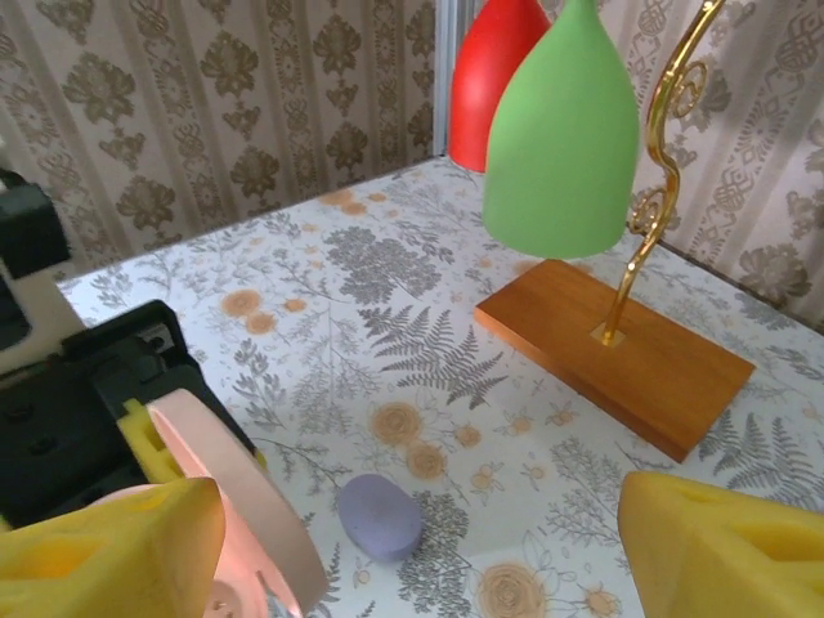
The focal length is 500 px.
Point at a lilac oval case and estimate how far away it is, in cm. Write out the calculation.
Pixel: (381, 520)
Edge pixels: (347, 484), (413, 550)
Size in pixels = √((413 − 347)² + (550 − 484)²) = 93 px
Real size ≈ 6.0 cm
Distance from the camera = focal length × real size / size in pixels = 500 × 6.0 / 93 = 32.3 cm
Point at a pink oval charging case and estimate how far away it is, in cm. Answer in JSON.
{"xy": [271, 552], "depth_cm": 9.2}
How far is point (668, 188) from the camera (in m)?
0.358
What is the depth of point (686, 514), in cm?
7.3
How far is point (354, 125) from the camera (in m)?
0.729
